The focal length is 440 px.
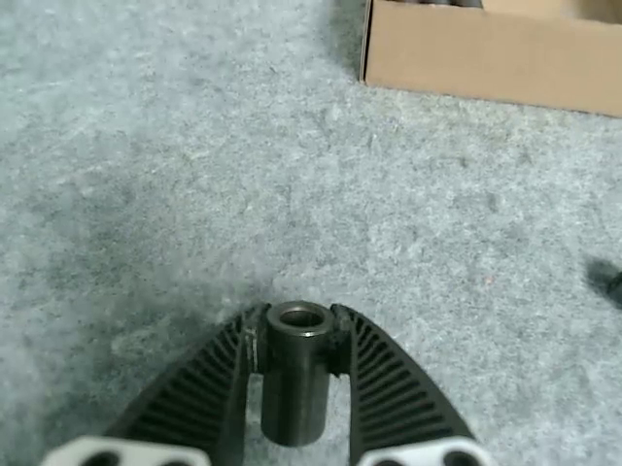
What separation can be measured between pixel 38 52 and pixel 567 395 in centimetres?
31.0

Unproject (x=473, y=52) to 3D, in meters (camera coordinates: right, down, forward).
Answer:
(0.071, -0.085, 0.207)

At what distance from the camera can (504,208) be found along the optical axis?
0.198m

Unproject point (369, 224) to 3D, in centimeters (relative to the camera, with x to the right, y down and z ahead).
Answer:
(2.1, -0.4, 19.3)

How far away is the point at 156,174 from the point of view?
0.206 m

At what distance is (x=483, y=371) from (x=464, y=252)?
49 millimetres

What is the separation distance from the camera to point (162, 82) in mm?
236

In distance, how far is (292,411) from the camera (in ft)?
0.372

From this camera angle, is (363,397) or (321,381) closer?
(363,397)

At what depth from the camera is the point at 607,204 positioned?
20.0 cm

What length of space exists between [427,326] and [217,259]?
0.294 ft

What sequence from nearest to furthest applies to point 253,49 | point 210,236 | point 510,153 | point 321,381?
point 321,381
point 210,236
point 510,153
point 253,49

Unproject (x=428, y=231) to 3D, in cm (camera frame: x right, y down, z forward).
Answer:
(4.6, -0.1, 19.2)

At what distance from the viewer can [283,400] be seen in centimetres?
11.3

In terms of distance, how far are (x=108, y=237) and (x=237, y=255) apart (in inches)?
2.24

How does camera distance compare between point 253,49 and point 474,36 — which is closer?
point 474,36

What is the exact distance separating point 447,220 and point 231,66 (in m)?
0.145

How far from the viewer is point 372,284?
179 millimetres

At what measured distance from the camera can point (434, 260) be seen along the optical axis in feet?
0.607

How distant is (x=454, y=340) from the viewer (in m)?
0.169

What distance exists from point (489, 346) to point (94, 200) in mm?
179

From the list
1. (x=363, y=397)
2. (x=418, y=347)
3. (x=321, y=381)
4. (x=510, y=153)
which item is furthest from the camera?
(x=510, y=153)

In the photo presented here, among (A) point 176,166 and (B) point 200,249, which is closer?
(B) point 200,249
